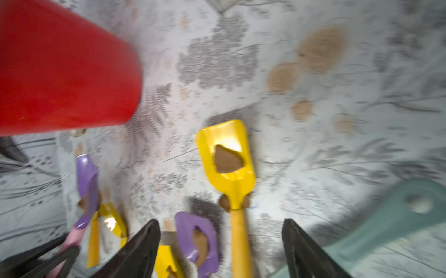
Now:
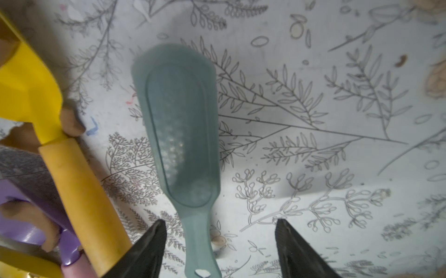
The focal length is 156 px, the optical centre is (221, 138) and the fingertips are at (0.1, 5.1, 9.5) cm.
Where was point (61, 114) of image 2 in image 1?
[245, 197]
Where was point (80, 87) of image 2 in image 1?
[257, 186]
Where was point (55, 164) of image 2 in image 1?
[235, 222]
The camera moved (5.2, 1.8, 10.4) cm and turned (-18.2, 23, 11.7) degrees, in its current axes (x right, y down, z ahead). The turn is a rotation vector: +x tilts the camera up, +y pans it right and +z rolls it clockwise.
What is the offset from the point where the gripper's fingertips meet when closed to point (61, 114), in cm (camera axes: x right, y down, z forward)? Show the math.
Match in image 1: (245, 197)
Lens distortion: small
With the camera's turn undone = (245, 197) rotated by (18.2, -23, -11.7) degrees = (188, 145)
Disparity in x = 188 - 61 = 127 px
Pixels from centre = 188 - 221 = -33 px
Depth = (focal length × move right - pixels from centre × move ahead) / disparity = (156 × 5.2 - (-33) × 10.4) / 127 = (811.2 - (-343.2)) / 127 = 1154.4 / 127 = 9.1 cm
Right of the camera = (x - centre x) × depth / focal length = (61 - 221) × 9.1 / 156 = -9.3 cm
Down from the camera = (y - centre y) × depth / focal length = (114 - 138) × 9.1 / 156 = -1.4 cm
Offset = (right, down, depth) - fingertips = (-9.3, -1.4, 9.1) - (0.1, 5.1, 9.5) = (-9.4, -6.5, -0.4) cm
Is that point where the fingertips would close? no
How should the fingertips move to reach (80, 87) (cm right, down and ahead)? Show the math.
Match in image 1: (257, 186)
Lens distortion: small
With the camera's turn undone = (257, 186) rotated by (18.2, -23, -11.7) degrees = (197, 133)
Disparity in x = 197 - 80 = 117 px
Pixels from centre = 197 - 221 = -24 px
Depth = (focal length × move right - pixels from centre × move ahead) / disparity = (156 × 5.2 - (-24) × 10.4) / 117 = (811.2 - (-249.6)) / 117 = 1060.8 / 117 = 9.1 cm
Right of the camera ≈ -8.2 cm
Down from the camera ≈ -2.8 cm
Offset = (right, down, depth) - fingertips = (-8.2, -2.8, 9.1) - (0.1, 5.1, 9.5) = (-8.3, -7.9, -0.4) cm
Is that point where the fingertips would close? no
